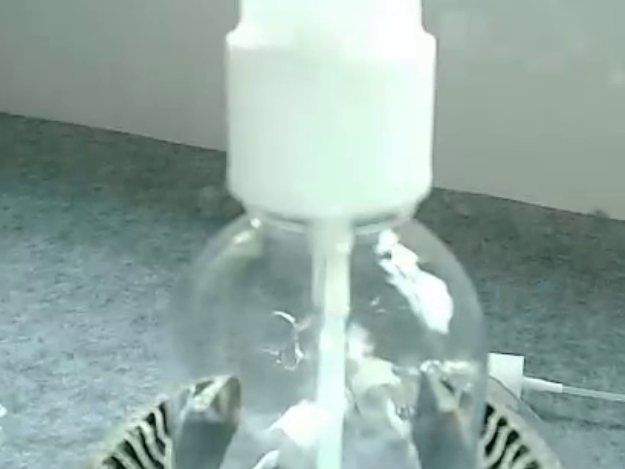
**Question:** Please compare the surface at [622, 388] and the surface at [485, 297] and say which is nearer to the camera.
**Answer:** the surface at [622, 388]

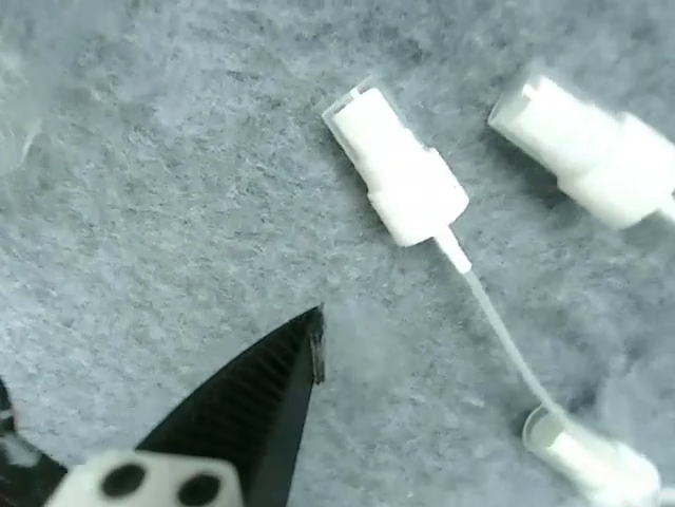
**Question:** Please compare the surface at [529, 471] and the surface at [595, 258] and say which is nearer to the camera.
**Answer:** the surface at [595, 258]

